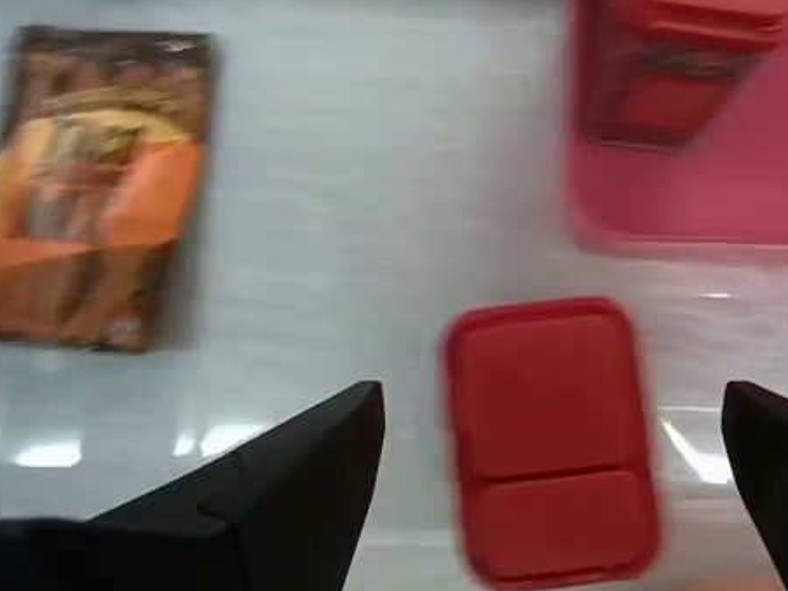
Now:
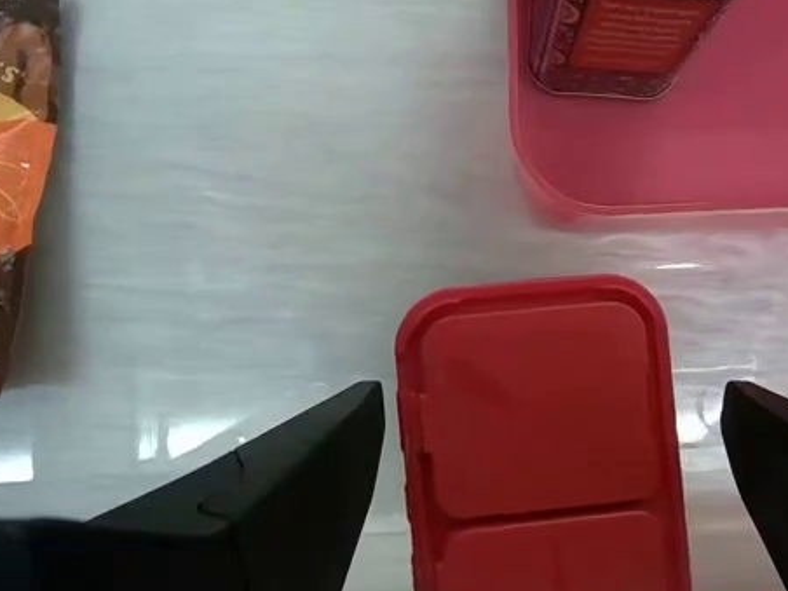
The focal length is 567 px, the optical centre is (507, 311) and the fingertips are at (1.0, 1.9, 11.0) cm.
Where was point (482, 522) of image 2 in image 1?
[505, 480]
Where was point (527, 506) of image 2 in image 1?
[544, 467]
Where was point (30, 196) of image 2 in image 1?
[179, 199]
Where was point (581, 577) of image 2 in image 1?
[580, 523]
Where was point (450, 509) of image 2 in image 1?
[483, 471]
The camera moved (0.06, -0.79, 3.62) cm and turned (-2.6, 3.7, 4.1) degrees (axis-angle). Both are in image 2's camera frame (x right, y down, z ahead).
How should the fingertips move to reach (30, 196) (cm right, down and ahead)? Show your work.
In image 1: (179, 199)
Lens distortion: small
Without the rotation = (179, 199) rotated by (2.6, -3.7, -4.1) degrees = (116, 193)
Disparity in x = 116 - 30 = 86 px
Pixels from centre = 116 - 507 = -391 px
Depth = (focal length * move right - pixels from centre * move ahead) / disparity = (567 * 0.06 - (-391) * 3.62) / 86 = (34.02 - (-1415.42)) / 86 = 1449.44 / 86 = 16.9 cm
Right of the camera ~ -14.4 cm
Down from the camera ~ -3.5 cm
Offset = (right, down, depth) - fingertips = (-14.4, -3.5, 16.9) - (1.0, 1.9, 11.0) = (-15.4, -5.4, 5.9) cm
Is that point where the fingertips would close? no
